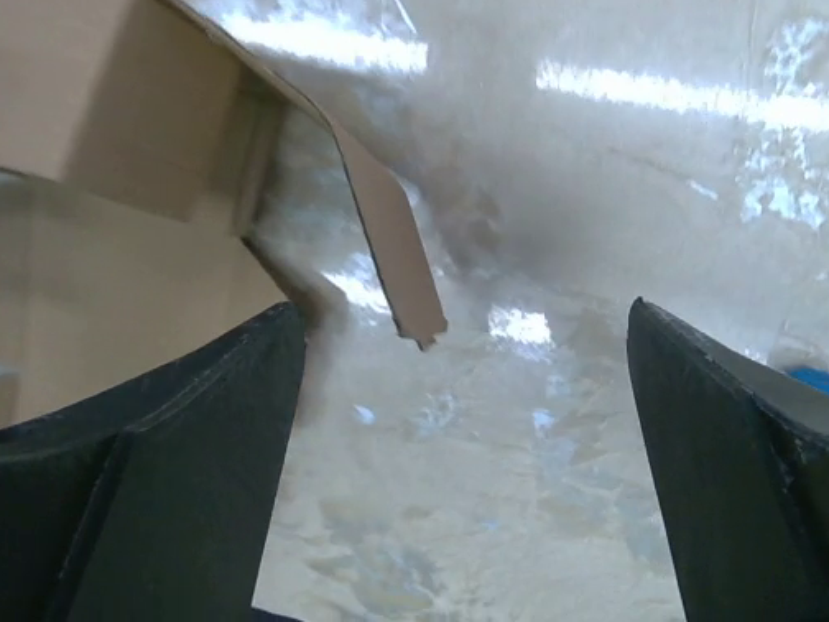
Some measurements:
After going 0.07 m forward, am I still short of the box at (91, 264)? yes
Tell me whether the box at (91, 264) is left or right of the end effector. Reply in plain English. The side of the gripper that the box at (91, 264) is on is the left.
